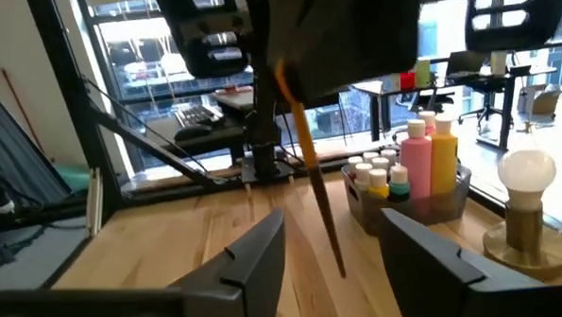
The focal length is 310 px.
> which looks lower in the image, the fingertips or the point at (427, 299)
The point at (427, 299)
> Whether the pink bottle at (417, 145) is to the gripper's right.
Yep
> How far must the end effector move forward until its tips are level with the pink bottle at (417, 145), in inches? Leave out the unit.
14.7
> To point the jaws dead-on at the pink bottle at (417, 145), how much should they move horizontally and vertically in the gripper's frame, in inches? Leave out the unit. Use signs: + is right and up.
(6.4, -3.3)
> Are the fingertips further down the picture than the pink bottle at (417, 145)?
Yep
